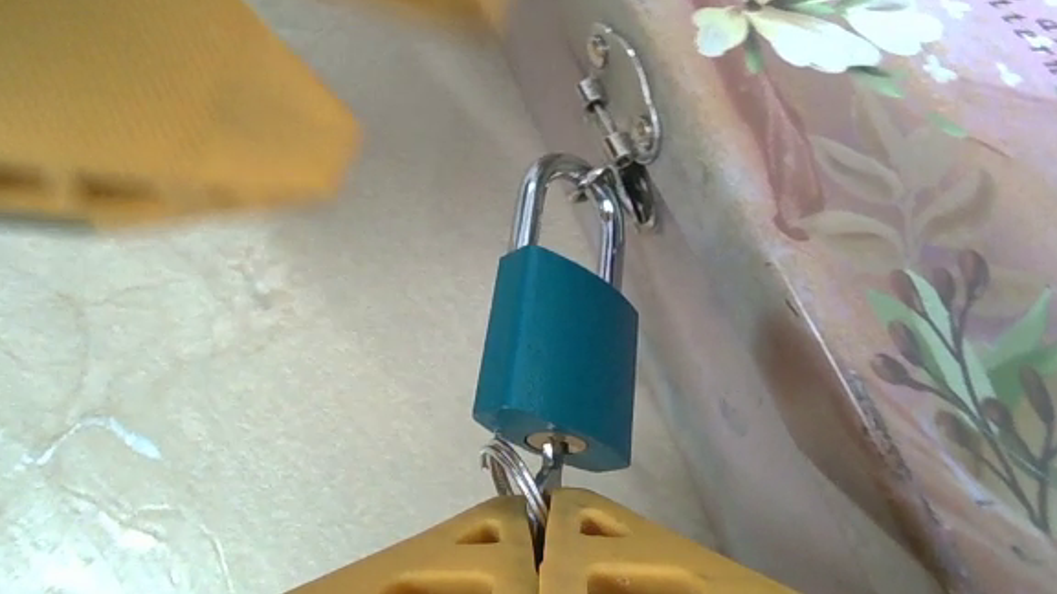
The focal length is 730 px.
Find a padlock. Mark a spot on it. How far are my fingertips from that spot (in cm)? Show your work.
Where the fingertips would meet: at (544, 531), depth: about 9.4 cm
Padlock: at (556, 376), depth: about 8.6 cm
Forward = object depth - fingertip depth = 8.6 - 9.4 = -0.8 cm
Right of the fingertips: about 0.1 cm
Down from the fingertips: about -2.1 cm
Distance = sqrt(forward^2 + right^2 + down^2) = sqrt((-0.8)^2 + 0.1^2 + (-2.1)^2) = 2.2 cm
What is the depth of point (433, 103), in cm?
19.5
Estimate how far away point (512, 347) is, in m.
0.086
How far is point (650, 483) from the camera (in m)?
0.151
